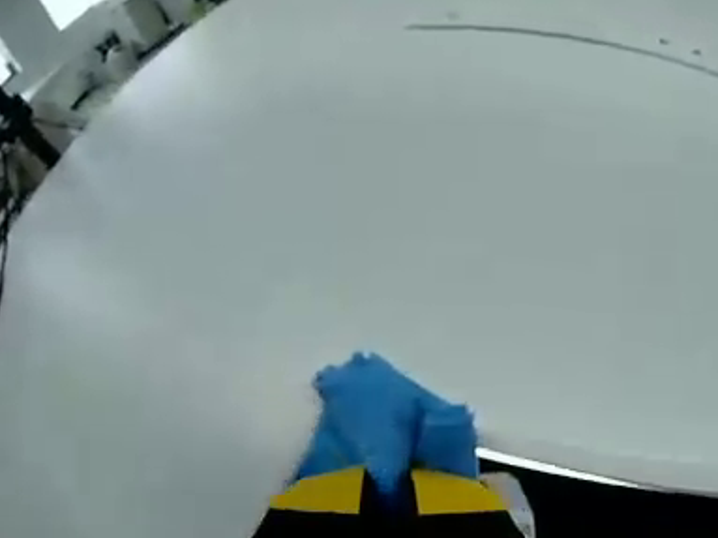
(1) Would the table at pixel (x=495, y=194) be farther from the viewpoint than the cloth at pixel (x=383, y=415)? Write 1 for yes and 0 for no.
Solution: 1
(2) Would point (x=383, y=396) be farther from the viewpoint than point (x=261, y=338)? Write 1 for yes and 0 for no.
Solution: 0
(3) Would point (x=141, y=522) be farther from the viewpoint than point (x=657, y=23)? Write 1 for yes and 0 for no.
Solution: 0
